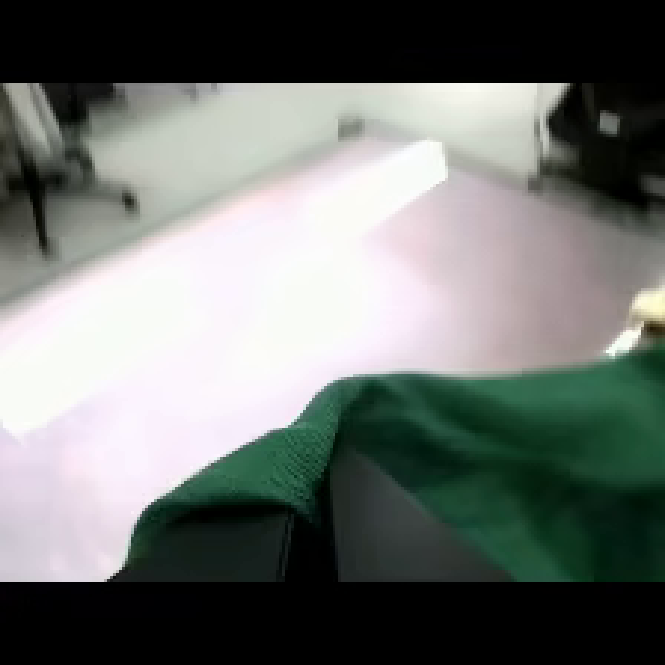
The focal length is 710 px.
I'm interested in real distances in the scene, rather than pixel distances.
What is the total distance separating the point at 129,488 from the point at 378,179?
0.678m

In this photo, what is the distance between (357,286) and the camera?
1029mm

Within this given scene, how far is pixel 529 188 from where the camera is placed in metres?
1.167

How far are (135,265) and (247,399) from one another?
0.329m

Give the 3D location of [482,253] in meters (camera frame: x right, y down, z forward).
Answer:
(0.258, -0.135, 1.068)

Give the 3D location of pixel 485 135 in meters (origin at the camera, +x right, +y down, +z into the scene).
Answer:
(0.316, -0.376, 1.283)

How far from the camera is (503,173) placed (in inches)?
47.18

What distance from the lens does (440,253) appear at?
42.17 inches

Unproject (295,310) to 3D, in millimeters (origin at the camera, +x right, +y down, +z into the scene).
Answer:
(-20, -47, 1001)

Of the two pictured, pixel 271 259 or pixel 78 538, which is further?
pixel 271 259

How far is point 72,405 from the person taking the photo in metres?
0.904

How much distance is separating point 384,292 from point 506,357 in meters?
0.198

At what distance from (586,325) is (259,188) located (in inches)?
22.66

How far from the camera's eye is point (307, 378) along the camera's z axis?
916mm

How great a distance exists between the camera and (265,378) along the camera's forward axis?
36.15 inches

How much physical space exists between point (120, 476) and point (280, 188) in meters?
0.592

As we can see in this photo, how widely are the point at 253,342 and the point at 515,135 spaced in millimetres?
660

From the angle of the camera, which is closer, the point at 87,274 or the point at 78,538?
the point at 78,538

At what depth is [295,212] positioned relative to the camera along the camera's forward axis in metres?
1.156

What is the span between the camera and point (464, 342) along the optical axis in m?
0.945
